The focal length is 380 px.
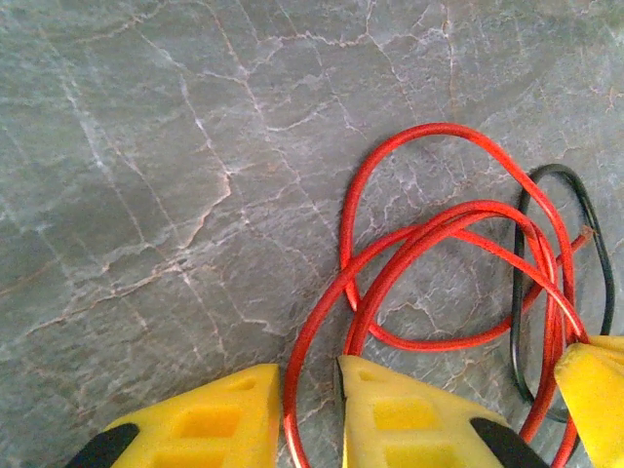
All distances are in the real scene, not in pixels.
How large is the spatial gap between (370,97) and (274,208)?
4.3 centimetres

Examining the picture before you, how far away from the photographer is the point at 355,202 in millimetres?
102

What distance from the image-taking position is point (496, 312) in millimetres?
137

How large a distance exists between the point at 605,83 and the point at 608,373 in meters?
0.132

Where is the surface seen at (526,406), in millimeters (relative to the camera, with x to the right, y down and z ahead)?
(86, 67, 149)

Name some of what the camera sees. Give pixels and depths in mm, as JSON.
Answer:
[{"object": "tabletop", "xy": [146, 146], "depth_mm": 78}]

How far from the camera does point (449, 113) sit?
122 millimetres

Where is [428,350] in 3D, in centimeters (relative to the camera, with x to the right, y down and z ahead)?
(3.7, 3.6, 11.8)

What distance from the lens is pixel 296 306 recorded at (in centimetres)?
9.7

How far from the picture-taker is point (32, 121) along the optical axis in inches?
2.70

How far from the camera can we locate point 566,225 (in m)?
0.159

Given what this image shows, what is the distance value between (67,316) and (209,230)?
3.2 centimetres

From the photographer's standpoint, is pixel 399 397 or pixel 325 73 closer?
pixel 399 397

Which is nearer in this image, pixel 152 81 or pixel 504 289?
pixel 152 81

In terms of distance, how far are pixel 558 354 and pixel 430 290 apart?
6.1 cm

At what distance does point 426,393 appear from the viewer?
71 millimetres

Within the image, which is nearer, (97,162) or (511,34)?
(97,162)

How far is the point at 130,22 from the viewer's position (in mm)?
76
